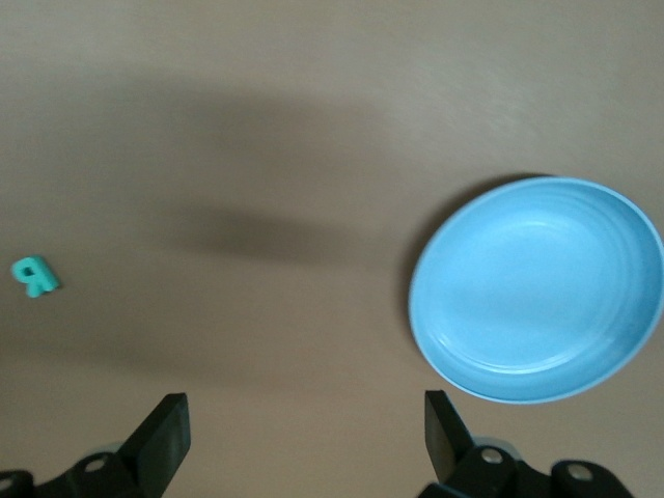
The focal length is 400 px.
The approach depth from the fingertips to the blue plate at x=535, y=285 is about 0.172 m.
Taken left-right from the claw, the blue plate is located 0.181 m right.
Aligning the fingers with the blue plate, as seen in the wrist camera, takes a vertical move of 0.010 m up.
